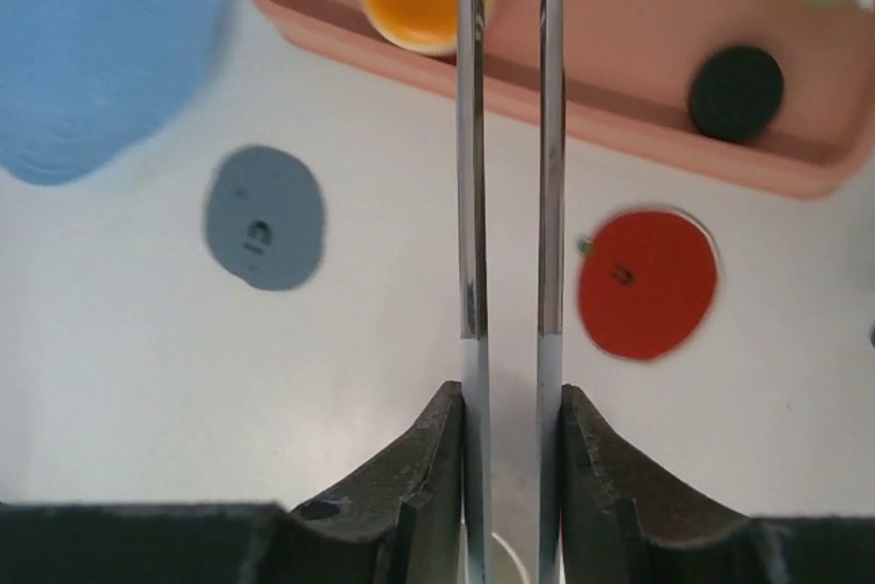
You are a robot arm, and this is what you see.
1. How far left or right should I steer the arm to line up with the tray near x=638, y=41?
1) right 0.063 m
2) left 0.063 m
1
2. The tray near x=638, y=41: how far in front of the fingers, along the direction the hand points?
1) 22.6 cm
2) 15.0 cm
1
